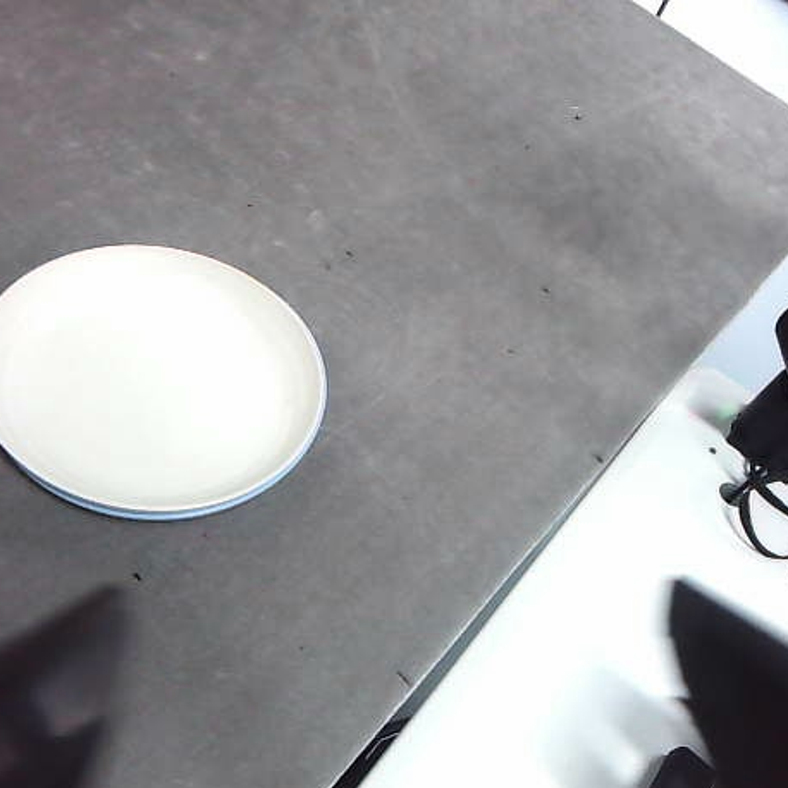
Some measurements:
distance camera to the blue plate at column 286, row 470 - 48.3 cm
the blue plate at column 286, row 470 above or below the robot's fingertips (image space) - above
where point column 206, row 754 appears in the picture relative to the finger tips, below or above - below
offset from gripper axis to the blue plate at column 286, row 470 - left by 7.0 cm; down by 13.1 cm
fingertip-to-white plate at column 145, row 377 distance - 41.5 cm
